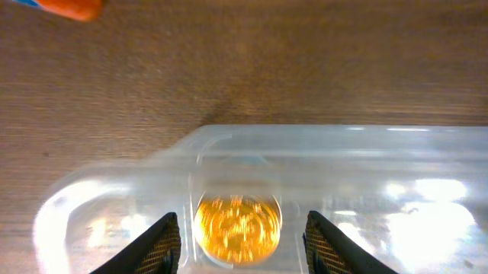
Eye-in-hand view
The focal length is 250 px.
The axial distance from the jaws to the gold-lidded jar is 11 mm.
The distance from the fingertips to the container at (392, 179) is 115 mm.
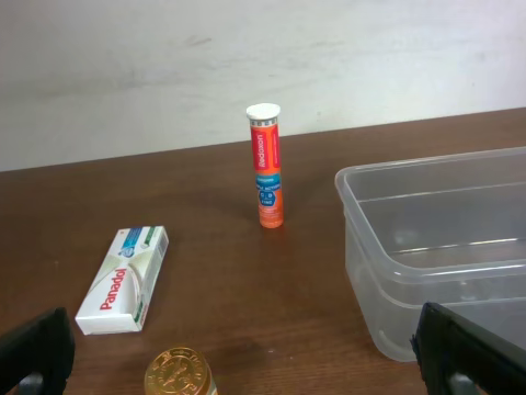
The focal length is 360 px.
The axial distance from the jaws to the white cap is 272 mm.
The distance from the fingertips to the box at (113, 308) is 235 mm.
